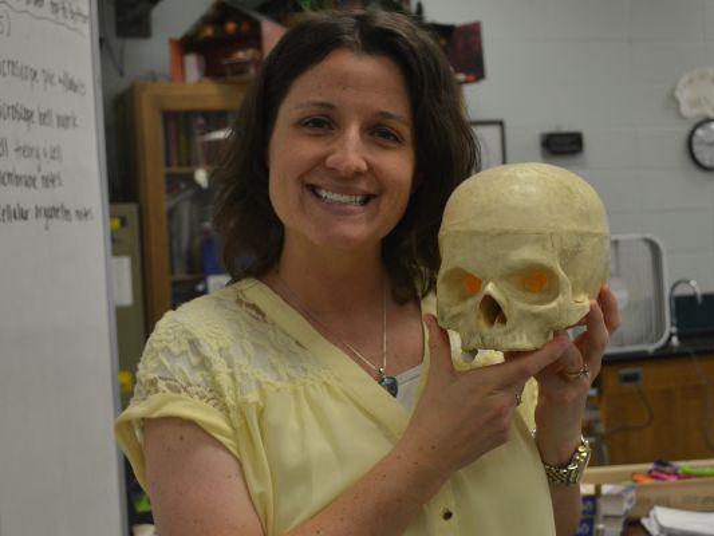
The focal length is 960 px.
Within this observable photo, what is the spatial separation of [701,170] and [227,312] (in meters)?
4.49

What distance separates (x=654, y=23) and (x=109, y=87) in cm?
292

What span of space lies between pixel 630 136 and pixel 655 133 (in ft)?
0.47

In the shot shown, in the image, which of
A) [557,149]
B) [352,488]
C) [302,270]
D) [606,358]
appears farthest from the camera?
[557,149]

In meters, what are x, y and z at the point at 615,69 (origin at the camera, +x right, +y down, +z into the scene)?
(1.40, -1.08, 5.18)

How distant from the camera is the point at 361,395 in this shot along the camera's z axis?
1240mm

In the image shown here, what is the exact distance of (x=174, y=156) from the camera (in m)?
4.56

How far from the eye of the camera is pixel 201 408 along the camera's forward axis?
117cm

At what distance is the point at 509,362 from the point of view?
116cm

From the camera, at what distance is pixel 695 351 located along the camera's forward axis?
4.42m

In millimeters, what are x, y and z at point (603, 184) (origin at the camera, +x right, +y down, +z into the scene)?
(1325, -450, 5147)

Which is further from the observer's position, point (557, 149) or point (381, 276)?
point (557, 149)

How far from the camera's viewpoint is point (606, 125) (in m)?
5.17

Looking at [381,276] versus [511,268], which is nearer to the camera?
[511,268]

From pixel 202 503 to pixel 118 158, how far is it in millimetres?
4030

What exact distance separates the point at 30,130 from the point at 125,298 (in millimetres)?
2852

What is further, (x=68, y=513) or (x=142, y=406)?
(x=68, y=513)

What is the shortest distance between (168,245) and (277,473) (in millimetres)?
3455

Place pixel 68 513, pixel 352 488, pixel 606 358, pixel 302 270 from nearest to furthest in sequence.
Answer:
pixel 352 488, pixel 302 270, pixel 68 513, pixel 606 358

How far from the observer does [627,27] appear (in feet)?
17.0

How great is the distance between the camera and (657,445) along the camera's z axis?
437 cm

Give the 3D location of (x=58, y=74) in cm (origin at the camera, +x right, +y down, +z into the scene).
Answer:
(-52, -34, 168)

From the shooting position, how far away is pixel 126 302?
433 cm
